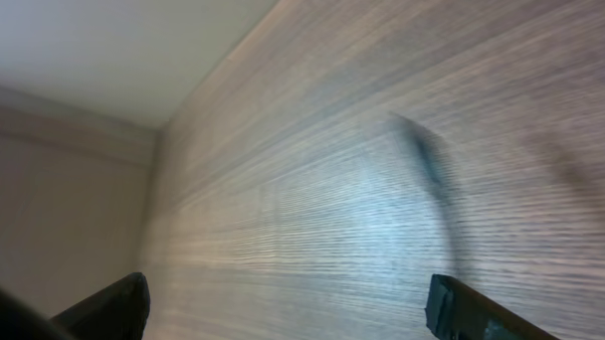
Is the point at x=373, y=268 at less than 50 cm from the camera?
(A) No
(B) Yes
B
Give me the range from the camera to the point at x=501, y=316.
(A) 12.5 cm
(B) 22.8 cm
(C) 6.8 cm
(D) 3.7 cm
C
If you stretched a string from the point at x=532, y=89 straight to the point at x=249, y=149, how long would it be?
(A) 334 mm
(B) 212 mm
A
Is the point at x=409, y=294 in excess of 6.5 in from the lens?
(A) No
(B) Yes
B
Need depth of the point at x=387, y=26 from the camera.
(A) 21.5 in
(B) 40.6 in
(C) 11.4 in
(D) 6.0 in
C
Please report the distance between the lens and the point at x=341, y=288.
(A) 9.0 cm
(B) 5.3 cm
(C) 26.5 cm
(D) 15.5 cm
C
